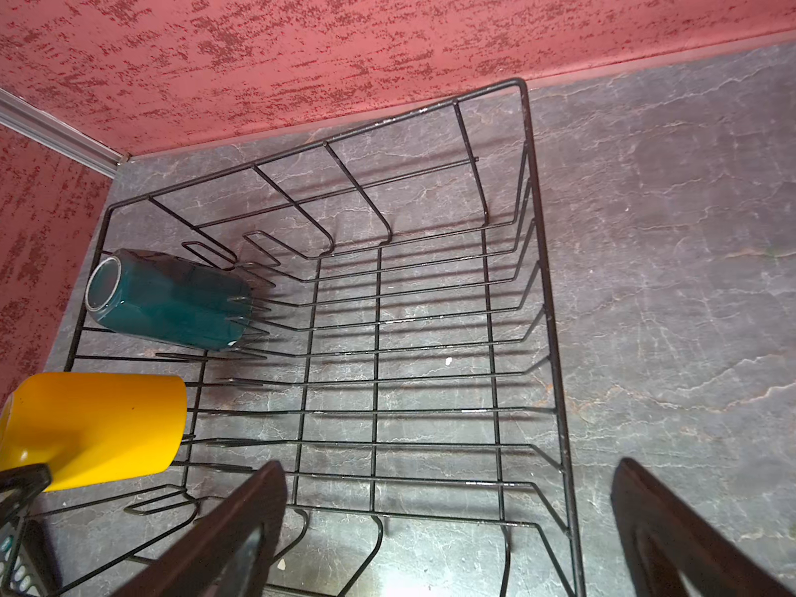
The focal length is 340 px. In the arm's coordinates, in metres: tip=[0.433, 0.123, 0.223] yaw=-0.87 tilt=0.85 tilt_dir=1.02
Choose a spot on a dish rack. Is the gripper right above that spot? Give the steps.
Dish rack: pixel (388, 380)
Going straight down, the gripper lands at: (524, 443)
Offset right in the picture: about -0.123 m
Offset up in the picture: about 0.046 m
Picture right, in the arm's axes = (cos(yaw), sin(yaw)) = (cos(-0.87), sin(-0.87)) = (0.645, -0.764)
Picture up, in the arm's axes = (-sin(yaw), cos(yaw)) = (0.764, 0.645)
Move = offset right * picture right + offset up * picture up = -0.123 * (0.645, -0.764) + 0.046 * (0.764, 0.645) = (-0.044, 0.124) m
Goal = tip + move = (0.433, 0.123) + (-0.044, 0.124) = (0.389, 0.247) m
Length of the move = sqrt((-0.044)^2 + 0.124^2) = 0.132 m
Lined up (within 0.02 m)? 0.132 >= 0.02, so no
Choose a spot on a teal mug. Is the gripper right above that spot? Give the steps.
Teal mug: pixel (159, 297)
Going straight down, the gripper lands at: (524, 443)
Offset right in the picture: about -0.298 m
Offset up in the picture: about 0.106 m
Picture right, in the arm's axes = (cos(yaw), sin(yaw)) = (cos(-0.87), sin(-0.87)) = (0.645, -0.764)
Picture up, in the arm's axes = (-sin(yaw), cos(yaw)) = (0.764, 0.645)
Move = offset right * picture right + offset up * picture up = -0.298 * (0.645, -0.764) + 0.106 * (0.764, 0.645) = (-0.111, 0.296) m
Goal = tip + move = (0.433, 0.123) + (-0.111, 0.296) = (0.322, 0.419) m
Length of the move = sqrt((-0.111)^2 + 0.296^2) = 0.316 m
Lined up (within 0.02 m)? 0.316 >= 0.02, so no
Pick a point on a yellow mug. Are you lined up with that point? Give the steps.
Yellow mug: pixel (99, 426)
Going straight down, the gripper lands at: (524, 443)
Offset right in the picture: about -0.301 m
Offset up in the picture: about 0.007 m
Picture right, in the arm's axes = (cos(yaw), sin(yaw)) = (cos(-0.87), sin(-0.87)) = (0.645, -0.764)
Picture up, in the arm's axes = (-sin(yaw), cos(yaw)) = (0.764, 0.645)
Move = offset right * picture right + offset up * picture up = -0.301 * (0.645, -0.764) + 0.007 * (0.764, 0.645) = (-0.189, 0.234) m
Goal = tip + move = (0.433, 0.123) + (-0.189, 0.234) = (0.244, 0.357) m
Length of the move = sqrt((-0.189)^2 + 0.234^2) = 0.301 m
Lined up (within 0.02 m)? 0.301 >= 0.02, so no
